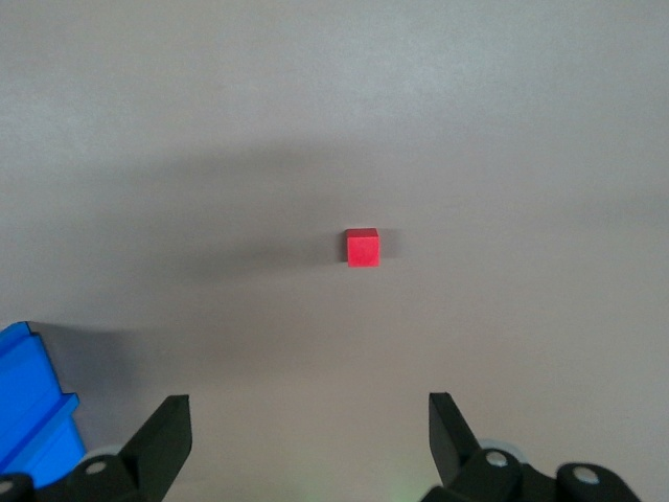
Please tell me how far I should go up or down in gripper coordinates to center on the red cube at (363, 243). Shift 3.7 centimetres up.
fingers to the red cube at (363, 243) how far Around 29.8 centimetres to the red cube at (363, 243).
